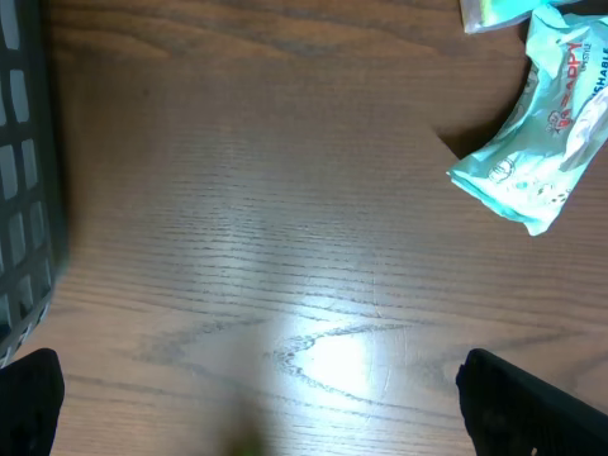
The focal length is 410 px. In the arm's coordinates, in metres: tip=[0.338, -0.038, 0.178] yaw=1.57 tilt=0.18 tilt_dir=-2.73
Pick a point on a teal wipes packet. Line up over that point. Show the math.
Teal wipes packet: at (592, 52)
Spot straight below the gripper: (276, 197)
Error right in the image ≈ 0.153 m
Error up in the image ≈ 0.085 m
Image right, in the arm's axes = (cos(yaw), sin(yaw)) = (cos(1.57), sin(1.57)) = (0.001, 1.000)
Image up, in the arm's axes = (-sin(yaw), cos(yaw)) = (-1.000, 0.001)
Move = error right × image right + error up × image up = 0.153 × (0.001, 1.000) + 0.085 × (-1.000, 0.001) = (-0.085, 0.153) m
Target = tip + move = (0.338, -0.038) + (-0.085, 0.153) = (0.253, 0.115) m
Distance to move = √((-0.085)² + 0.153²) = 0.175 m
Already lined up (within 0.02 m)? 0.175 ≥ 0.02, so no
